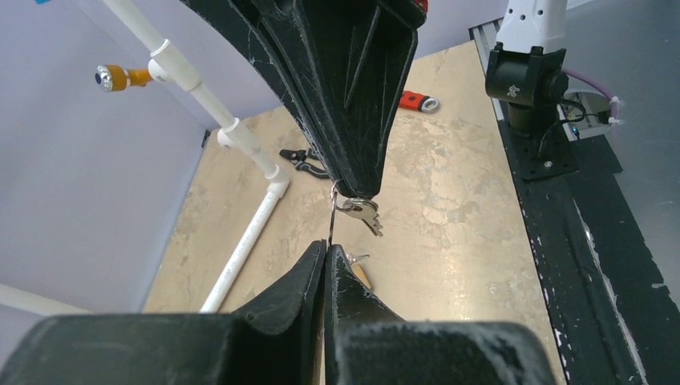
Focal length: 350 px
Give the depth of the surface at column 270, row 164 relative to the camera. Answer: 0.64 meters
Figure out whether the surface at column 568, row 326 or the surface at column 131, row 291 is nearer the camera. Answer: The surface at column 568, row 326
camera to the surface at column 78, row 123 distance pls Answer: 0.66 meters
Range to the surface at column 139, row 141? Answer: 0.78 meters
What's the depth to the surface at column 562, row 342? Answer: 0.36 meters
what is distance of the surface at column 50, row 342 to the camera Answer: 0.03 meters
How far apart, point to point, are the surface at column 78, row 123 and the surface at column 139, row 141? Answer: 0.13 meters
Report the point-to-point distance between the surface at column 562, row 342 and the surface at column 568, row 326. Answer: 0.02 meters
